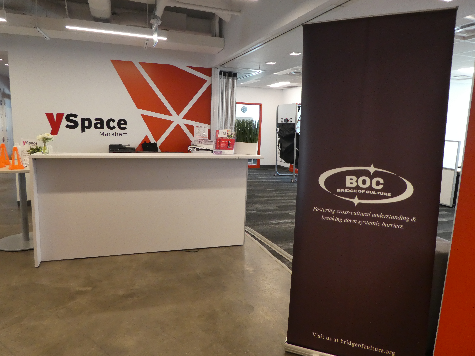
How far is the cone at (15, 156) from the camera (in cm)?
351.1
